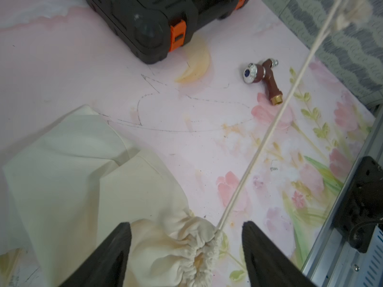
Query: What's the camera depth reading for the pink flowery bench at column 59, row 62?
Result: 11.0 inches
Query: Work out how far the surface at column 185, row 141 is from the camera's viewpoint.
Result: 11.8 inches
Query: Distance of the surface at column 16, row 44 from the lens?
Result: 10.6 inches
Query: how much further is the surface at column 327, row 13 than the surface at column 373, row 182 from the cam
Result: 4.8 inches
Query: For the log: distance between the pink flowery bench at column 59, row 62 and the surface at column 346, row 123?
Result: 25.7 inches
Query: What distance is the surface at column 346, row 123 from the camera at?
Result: 16.6 inches
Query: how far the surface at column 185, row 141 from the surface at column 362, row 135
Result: 18.2 inches
